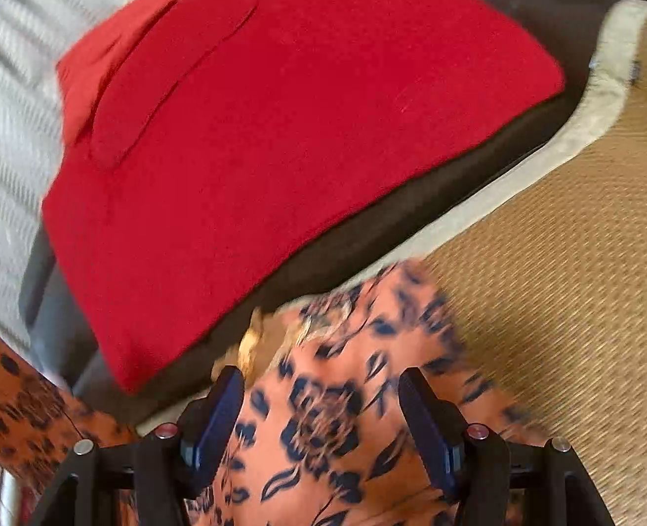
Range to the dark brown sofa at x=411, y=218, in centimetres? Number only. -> 32
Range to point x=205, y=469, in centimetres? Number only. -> 6
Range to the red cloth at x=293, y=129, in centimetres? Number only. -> 33
